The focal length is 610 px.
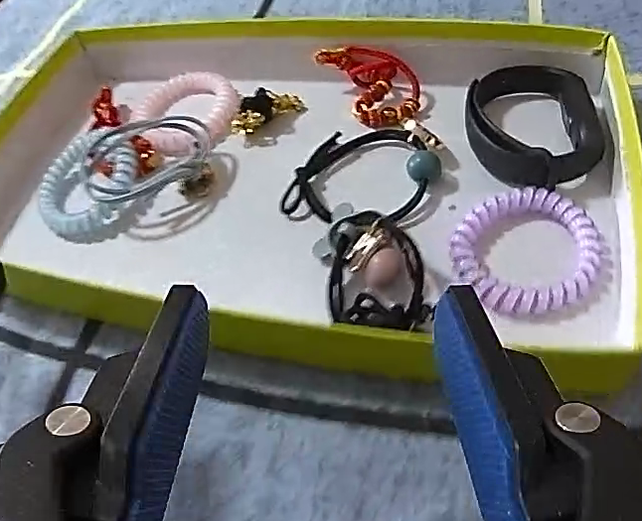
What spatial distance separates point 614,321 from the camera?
18.5 cm

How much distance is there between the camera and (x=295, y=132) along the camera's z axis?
26.6cm

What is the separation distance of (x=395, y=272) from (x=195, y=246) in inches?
3.23

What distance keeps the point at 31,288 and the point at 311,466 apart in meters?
0.12

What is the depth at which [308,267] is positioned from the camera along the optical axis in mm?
223

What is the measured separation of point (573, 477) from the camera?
0.07 m

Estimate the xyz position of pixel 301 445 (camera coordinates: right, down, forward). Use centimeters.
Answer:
(-0.6, 5.8, 18.4)

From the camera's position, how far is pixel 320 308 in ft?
0.69

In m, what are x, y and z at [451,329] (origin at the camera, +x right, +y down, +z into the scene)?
(0.024, 0.013, 0.113)

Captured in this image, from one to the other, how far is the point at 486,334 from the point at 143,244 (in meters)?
0.17

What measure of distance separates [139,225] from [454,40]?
0.16 m

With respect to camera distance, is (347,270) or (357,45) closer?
(347,270)

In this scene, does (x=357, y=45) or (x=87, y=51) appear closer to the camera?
(x=357, y=45)

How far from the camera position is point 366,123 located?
0.26 meters

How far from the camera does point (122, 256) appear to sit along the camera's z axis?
0.24m

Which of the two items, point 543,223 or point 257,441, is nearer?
point 257,441

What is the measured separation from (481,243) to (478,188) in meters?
0.03

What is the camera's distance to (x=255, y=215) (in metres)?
0.24

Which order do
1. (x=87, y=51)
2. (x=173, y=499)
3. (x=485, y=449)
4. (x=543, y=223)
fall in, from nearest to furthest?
(x=485, y=449), (x=173, y=499), (x=543, y=223), (x=87, y=51)

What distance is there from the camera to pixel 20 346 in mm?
222

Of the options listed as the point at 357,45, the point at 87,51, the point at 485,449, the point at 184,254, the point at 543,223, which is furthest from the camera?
the point at 87,51

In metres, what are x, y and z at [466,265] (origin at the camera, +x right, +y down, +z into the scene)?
(0.049, 0.002, 0.204)

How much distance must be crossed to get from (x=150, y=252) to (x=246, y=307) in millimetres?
51
